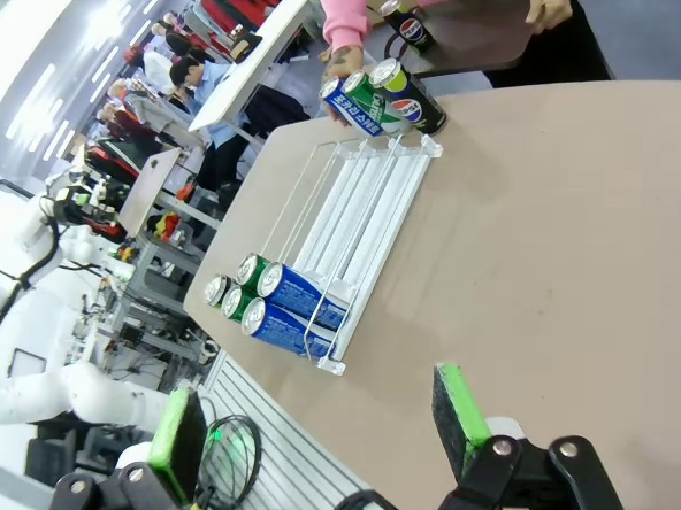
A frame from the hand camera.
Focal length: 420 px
distance the rack at pixel (360, 216) to the spot at (299, 53) = 13.2ft
distance the spot at (295, 169) to the spot at (131, 245) = 7.1ft
distance the spot at (278, 9) to the spot at (251, 319) = 7.7ft
distance the spot at (662, 291) to the spot at (217, 38) = 10.8ft
the rack at pixel (360, 216) depth = 2.3ft
